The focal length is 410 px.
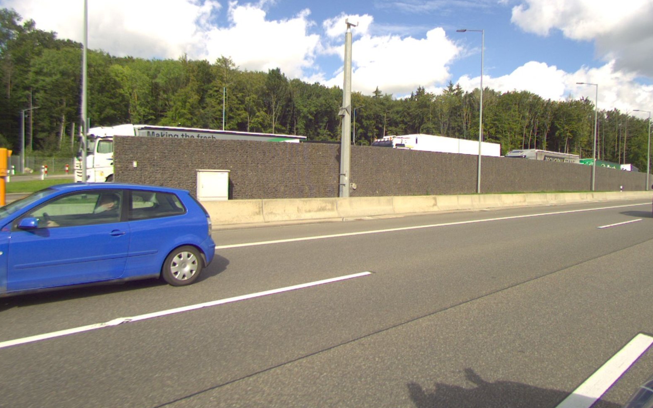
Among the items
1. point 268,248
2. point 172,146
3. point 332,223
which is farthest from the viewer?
point 172,146

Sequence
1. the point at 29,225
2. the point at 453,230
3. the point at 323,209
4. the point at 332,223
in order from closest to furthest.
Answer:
the point at 29,225 < the point at 453,230 < the point at 332,223 < the point at 323,209

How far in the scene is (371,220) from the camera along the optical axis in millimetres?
15810

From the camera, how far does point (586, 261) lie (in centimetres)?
804

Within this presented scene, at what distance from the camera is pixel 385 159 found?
79.5 feet

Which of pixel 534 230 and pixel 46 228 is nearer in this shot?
pixel 46 228

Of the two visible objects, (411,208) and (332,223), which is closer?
(332,223)

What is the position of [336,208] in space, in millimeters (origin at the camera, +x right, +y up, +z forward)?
(406, -153, 16714)

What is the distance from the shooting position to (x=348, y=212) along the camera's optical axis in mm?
17000

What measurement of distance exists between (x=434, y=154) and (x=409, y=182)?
10.4ft

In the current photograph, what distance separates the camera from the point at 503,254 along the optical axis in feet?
28.8

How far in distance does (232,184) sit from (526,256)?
13.2 meters

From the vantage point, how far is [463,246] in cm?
979

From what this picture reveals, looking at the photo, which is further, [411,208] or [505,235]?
[411,208]

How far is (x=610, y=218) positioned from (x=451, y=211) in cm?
666

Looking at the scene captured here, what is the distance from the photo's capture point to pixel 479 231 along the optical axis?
41.7 feet

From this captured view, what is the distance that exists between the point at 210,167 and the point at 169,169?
1676 millimetres

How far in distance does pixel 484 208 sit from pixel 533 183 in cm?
1690

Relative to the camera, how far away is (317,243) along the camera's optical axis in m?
10.1

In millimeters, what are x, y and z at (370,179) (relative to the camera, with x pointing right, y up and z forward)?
(2510, 1362, 23567)

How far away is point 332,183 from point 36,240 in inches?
685

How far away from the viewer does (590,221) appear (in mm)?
16306

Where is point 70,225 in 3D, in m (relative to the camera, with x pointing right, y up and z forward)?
(-3.08, -0.25, 4.97)
